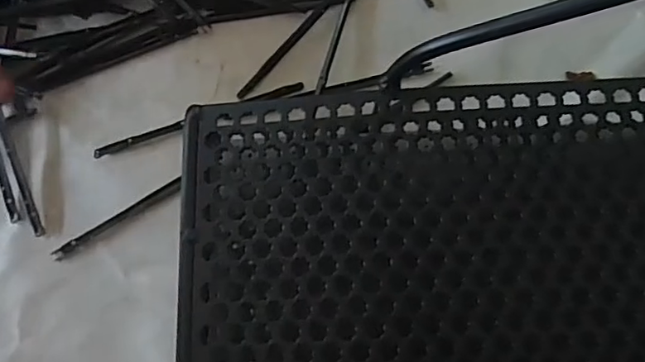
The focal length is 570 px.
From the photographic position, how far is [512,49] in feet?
1.171

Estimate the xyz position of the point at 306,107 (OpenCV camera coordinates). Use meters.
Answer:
(-0.008, -0.037, 0.277)

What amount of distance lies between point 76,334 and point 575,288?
26.9 centimetres

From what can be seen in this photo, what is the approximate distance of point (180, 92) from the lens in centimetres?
36.5

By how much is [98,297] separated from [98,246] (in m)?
0.030

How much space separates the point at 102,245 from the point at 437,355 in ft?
0.691

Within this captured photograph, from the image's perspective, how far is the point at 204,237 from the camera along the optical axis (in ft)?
0.883

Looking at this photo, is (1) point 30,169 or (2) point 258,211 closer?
(2) point 258,211

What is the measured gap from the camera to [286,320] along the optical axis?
0.844 feet

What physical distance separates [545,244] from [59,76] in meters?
0.304

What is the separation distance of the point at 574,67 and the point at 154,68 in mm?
271

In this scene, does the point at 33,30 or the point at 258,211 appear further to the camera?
the point at 33,30

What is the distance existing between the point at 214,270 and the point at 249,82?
0.468ft

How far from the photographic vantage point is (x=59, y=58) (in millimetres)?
367

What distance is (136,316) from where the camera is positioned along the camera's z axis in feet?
1.136

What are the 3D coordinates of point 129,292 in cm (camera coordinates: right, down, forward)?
(-11.4, 6.4, 34.9)

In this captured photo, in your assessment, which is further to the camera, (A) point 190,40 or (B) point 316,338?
(A) point 190,40

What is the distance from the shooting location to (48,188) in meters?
0.357

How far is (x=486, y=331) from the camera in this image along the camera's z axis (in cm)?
25.1

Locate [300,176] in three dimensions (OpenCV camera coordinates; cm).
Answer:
(-1.1, -0.3, 27.0)

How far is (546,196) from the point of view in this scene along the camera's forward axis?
0.861 ft
